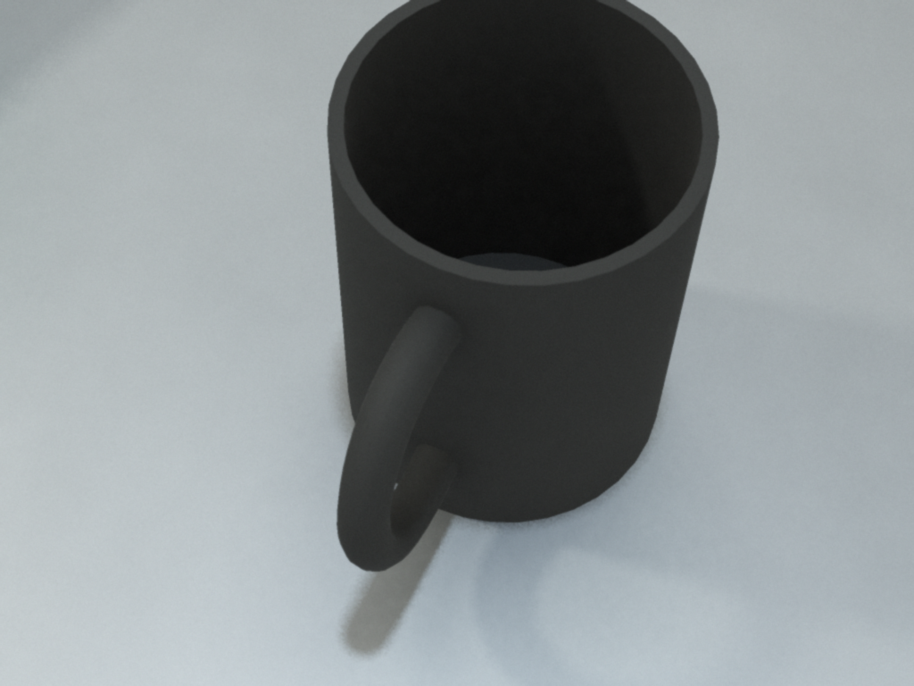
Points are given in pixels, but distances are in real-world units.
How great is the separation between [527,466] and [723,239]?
0.10 meters

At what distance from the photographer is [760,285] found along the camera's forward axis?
413 millimetres

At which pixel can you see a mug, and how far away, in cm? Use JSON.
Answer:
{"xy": [509, 188], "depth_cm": 39.0}

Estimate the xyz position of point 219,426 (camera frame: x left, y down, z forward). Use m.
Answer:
(0.054, 0.019, 0.392)

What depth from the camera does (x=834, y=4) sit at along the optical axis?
459mm

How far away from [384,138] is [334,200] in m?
0.03

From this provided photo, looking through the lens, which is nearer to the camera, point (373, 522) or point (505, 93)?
point (373, 522)

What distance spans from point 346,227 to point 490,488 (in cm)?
7.6

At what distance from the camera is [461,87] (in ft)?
1.17

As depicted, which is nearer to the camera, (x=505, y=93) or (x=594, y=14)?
(x=594, y=14)

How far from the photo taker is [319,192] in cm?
42.5

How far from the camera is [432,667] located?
1.190 ft

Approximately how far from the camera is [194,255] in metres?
0.41

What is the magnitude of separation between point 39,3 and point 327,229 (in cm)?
10.6

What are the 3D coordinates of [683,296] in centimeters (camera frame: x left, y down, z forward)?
(-4.5, -0.9, 34.4)

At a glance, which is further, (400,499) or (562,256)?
(562,256)

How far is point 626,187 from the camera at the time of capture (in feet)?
1.22

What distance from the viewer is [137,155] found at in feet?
1.41
